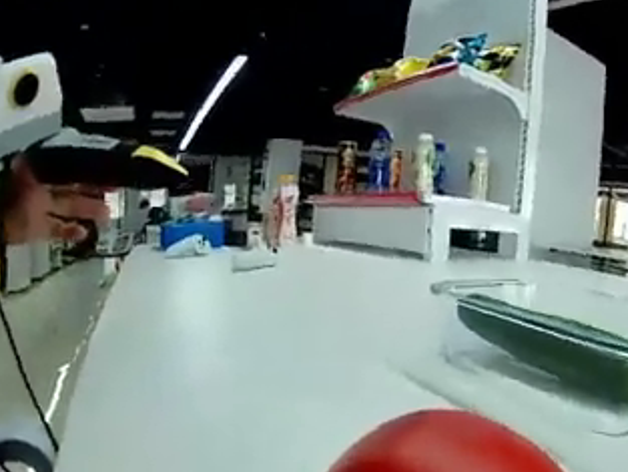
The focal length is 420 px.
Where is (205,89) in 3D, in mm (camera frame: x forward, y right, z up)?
(5667, -1643, 2090)

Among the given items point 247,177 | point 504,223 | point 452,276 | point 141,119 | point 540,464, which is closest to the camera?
point 540,464

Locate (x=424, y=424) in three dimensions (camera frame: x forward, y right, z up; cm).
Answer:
(8.2, 2.3, -4.0)

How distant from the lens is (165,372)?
0.291 meters

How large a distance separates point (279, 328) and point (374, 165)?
96.2 cm

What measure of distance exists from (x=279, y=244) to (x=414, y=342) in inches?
40.34

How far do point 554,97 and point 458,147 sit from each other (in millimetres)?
2029

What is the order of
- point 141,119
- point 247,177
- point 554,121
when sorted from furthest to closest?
point 247,177 → point 141,119 → point 554,121

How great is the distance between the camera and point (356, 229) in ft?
4.403

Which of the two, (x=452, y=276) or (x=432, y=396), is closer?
(x=432, y=396)

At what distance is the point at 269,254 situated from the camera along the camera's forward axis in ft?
2.815

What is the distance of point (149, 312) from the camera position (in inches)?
18.93

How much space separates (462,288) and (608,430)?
0.553 feet

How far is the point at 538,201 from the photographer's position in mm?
2681

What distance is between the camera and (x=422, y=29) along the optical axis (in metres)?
1.627

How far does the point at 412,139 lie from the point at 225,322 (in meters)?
1.270

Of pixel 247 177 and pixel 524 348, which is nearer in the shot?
pixel 524 348

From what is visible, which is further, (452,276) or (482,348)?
(452,276)

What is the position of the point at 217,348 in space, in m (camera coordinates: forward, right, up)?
(0.346, -0.085, -0.089)

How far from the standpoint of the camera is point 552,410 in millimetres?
202

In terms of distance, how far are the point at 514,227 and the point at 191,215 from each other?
40.38 inches

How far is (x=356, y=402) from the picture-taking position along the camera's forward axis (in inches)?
9.27

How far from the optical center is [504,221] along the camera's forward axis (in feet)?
3.661
